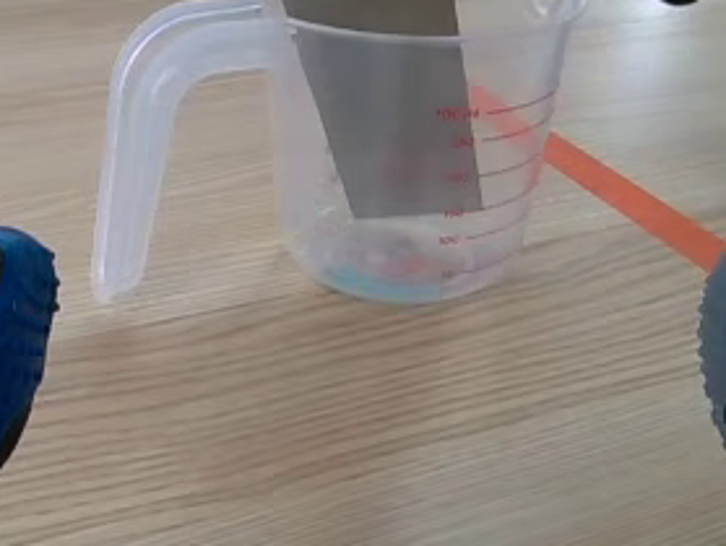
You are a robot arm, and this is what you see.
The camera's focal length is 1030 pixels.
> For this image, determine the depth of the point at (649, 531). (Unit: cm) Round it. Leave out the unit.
24
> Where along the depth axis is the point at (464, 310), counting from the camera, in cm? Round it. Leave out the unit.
31
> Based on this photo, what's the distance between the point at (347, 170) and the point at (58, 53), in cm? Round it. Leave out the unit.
26
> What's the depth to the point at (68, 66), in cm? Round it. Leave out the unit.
47
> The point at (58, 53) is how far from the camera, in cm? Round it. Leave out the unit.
48
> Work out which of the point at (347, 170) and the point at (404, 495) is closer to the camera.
point at (404, 495)
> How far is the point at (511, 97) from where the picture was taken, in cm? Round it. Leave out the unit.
27
